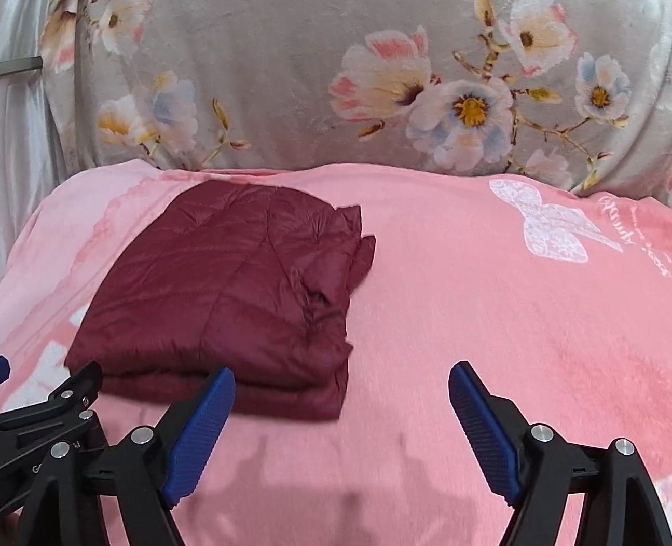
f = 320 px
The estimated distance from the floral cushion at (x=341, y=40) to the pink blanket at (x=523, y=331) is 503 millimetres.
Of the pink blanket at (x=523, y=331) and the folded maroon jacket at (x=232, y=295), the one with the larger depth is the pink blanket.
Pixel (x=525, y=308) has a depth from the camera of 281 millimetres.
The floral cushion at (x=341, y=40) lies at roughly 437 millimetres from the camera.
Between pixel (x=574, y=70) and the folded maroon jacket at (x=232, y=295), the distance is 696 millimetres.
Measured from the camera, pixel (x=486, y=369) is 226 millimetres away.
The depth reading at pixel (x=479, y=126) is 529 millimetres.
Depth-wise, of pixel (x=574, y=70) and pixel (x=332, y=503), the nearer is pixel (x=332, y=503).
